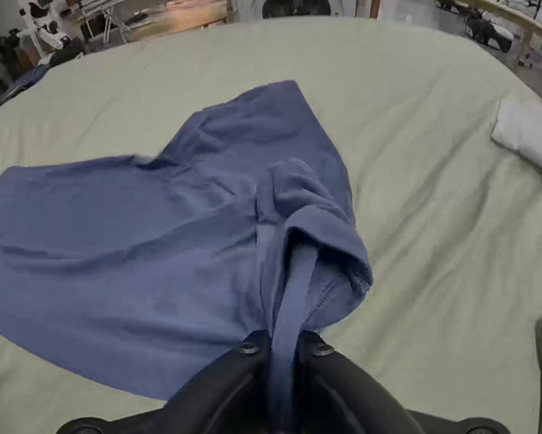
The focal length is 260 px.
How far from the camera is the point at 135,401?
14.1cm

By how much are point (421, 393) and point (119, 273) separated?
0.856 ft

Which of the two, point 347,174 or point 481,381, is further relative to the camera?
point 347,174

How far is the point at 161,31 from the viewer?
128.6 cm

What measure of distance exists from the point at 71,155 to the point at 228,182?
1.105 ft

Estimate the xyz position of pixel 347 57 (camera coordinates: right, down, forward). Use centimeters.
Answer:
(15.3, -32.4, 45.9)

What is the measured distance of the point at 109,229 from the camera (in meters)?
0.224

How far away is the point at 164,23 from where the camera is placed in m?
1.424

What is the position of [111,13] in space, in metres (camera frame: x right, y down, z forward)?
(-1.023, -1.274, 1.141)

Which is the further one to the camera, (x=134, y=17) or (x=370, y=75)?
(x=134, y=17)

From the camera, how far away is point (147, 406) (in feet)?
0.451

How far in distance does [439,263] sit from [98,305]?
29.5cm

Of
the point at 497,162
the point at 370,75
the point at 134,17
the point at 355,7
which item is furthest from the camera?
the point at 134,17

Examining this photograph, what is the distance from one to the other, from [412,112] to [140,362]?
0.439 m

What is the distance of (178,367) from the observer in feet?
0.492

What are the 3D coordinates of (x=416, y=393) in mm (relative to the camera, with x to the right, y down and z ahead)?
(111, 137, 154)

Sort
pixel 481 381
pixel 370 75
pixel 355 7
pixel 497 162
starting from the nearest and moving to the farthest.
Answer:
pixel 481 381 < pixel 497 162 < pixel 370 75 < pixel 355 7

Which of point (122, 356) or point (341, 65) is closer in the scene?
point (122, 356)

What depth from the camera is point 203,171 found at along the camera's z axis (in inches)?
9.80

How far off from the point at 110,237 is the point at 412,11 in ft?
18.772

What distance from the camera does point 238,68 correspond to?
45.7 cm

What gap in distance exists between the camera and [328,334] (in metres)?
0.187

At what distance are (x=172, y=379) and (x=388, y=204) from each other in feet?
0.808
